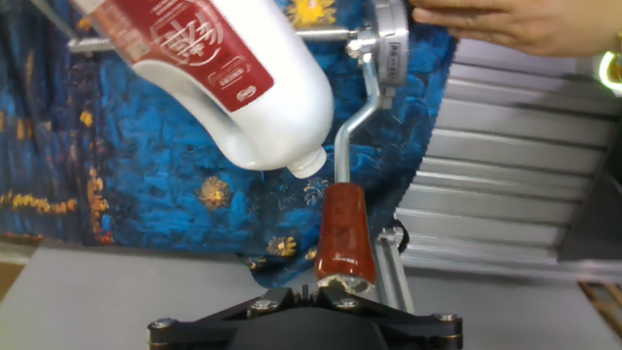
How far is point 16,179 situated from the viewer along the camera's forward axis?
51.1cm

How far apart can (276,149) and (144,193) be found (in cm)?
23.0

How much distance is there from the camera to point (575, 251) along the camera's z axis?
0.602 meters

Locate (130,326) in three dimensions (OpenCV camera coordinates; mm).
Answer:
(-270, 228, 672)

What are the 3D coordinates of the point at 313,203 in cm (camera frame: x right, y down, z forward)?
(0.3, 3.5, 55.0)

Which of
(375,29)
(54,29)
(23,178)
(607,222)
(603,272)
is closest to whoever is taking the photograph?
(375,29)

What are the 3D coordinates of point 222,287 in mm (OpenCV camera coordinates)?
(-148, 188, 742)

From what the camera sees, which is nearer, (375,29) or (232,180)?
(375,29)

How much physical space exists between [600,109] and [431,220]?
0.746ft

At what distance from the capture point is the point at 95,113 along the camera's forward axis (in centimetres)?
47.2

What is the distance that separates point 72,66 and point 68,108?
4.8 centimetres

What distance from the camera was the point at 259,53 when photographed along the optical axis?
328 millimetres

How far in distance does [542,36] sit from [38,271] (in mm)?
753

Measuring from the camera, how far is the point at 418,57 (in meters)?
0.447

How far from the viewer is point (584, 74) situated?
0.465 metres

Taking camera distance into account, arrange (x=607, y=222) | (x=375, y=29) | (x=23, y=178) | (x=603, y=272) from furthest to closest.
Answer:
(x=603, y=272)
(x=607, y=222)
(x=23, y=178)
(x=375, y=29)

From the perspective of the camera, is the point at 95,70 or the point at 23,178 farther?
the point at 23,178

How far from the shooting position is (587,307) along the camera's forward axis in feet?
2.669

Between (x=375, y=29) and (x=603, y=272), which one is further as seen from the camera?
(x=603, y=272)

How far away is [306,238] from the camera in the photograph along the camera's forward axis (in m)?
0.583

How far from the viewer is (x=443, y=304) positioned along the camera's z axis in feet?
2.580

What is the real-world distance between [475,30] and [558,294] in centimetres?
63.9

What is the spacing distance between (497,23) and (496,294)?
588 mm
